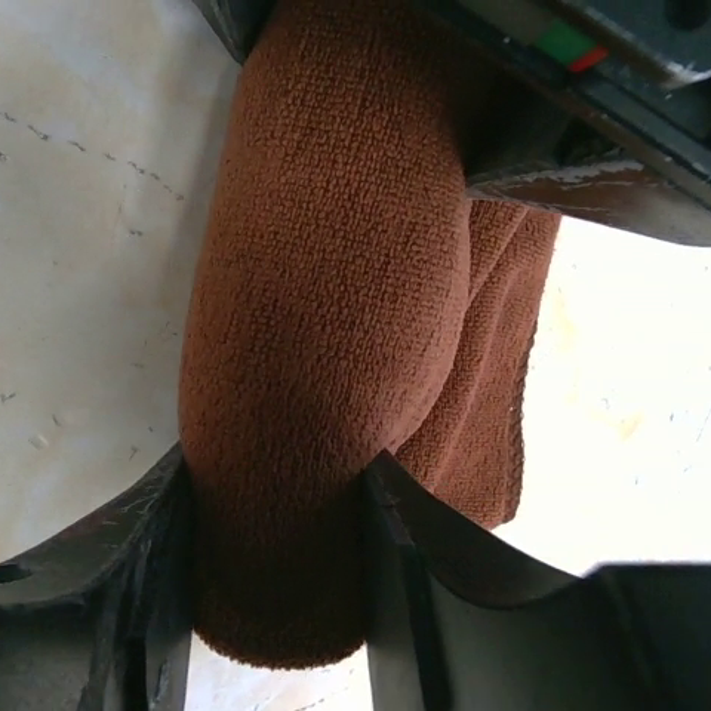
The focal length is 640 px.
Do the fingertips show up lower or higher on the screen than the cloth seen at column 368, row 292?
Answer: lower
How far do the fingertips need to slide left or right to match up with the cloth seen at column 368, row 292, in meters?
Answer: 0.016 right
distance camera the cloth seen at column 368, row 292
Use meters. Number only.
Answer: 0.117
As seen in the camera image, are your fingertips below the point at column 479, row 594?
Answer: no
